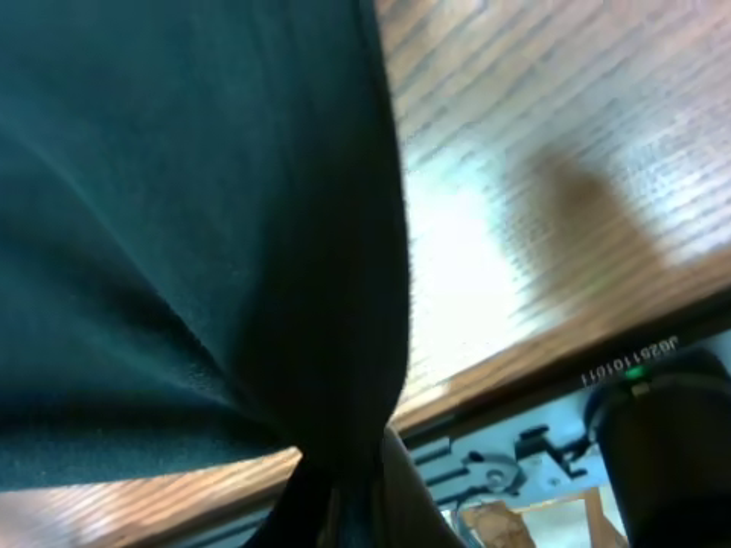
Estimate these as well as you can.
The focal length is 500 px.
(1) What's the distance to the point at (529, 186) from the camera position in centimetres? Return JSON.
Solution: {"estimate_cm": 21.1}
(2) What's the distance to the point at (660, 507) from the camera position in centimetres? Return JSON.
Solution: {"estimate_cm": 15.5}
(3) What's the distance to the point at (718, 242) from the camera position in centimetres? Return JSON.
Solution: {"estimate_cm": 21.5}
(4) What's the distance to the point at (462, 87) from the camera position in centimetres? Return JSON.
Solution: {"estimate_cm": 19.3}
